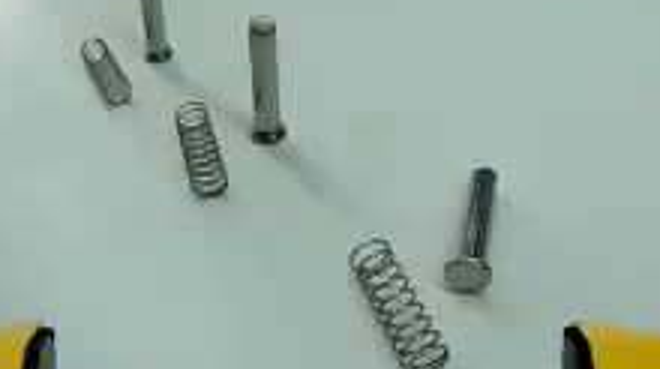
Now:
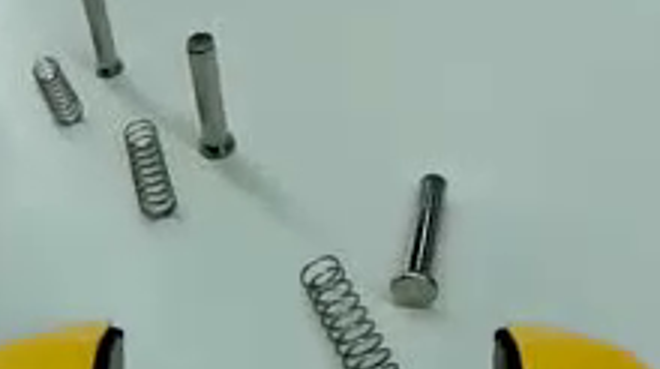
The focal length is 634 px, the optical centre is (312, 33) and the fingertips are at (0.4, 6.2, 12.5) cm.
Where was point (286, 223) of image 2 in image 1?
[336, 208]
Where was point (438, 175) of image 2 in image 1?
[489, 169]
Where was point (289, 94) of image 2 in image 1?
[339, 88]
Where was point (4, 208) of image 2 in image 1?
[48, 181]
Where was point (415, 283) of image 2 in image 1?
[469, 268]
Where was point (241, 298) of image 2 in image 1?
[288, 279]
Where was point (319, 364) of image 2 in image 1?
[366, 347]
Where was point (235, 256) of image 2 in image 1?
[284, 238]
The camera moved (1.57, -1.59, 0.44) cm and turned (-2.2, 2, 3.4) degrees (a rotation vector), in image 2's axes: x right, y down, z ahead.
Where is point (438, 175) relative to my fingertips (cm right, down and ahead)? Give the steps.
Same point in image 1: (489, 169)
Lens distortion: small
With the camera's turn undone = (489, 169) rotated by (2.2, -2, -3.4) degrees = (471, 133)
Disparity in y = 133 - 175 = -42 px
Pixels from centre = 133 - 33 = 100 px
Depth = (focal length × move down - pixels from centre × move ahead) / disparity = (634 × (-1.59) - 100 × 0.44) / (-42) = (-1008.06 - 44) / (-42) = -1052.06 / (-42) = 25.0 cm
Right of the camera ≈ 5.1 cm
Down from the camera ≈ 5.8 cm
From the fingertips = (right, down, depth) - fingertips = (5.1, 5.8, 25.0) - (0.4, 6.2, 12.5) = (4.7, -0.4, 12.5) cm
Would the fingertips close on that exact spot? no
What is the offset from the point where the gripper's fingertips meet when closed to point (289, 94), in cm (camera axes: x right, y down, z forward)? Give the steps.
Same point in image 1: (339, 88)
Lens distortion: small
With the camera's turn undone = (339, 88) rotated by (2.2, -2, -3.4) degrees = (319, 62)
Disparity in y = 62 - 94 = -32 px
Pixels from centre = 62 - 33 = 29 px
Depth = (focal length × move down - pixels from centre × move ahead) / disparity = (634 × (-1.59) - 29 × 0.44) / (-32) = (-1008.06 - 12.76) / (-32) = -1020.82 / (-32) = 31.9 cm
Right of the camera = (x - centre x) × depth / focal length = (289 - 312) × 31.9 / 634 = -1.2 cm
Down from the camera = (y - centre y) × depth / focal length = (94 - 33) × 31.9 / 634 = 3.1 cm
From the fingertips = (right, down, depth) - fingertips = (-1.2, 3.1, 31.9) - (0.4, 6.2, 12.5) = (-1.6, -3.1, 19.4) cm
Would the fingertips close on that exact spot? no
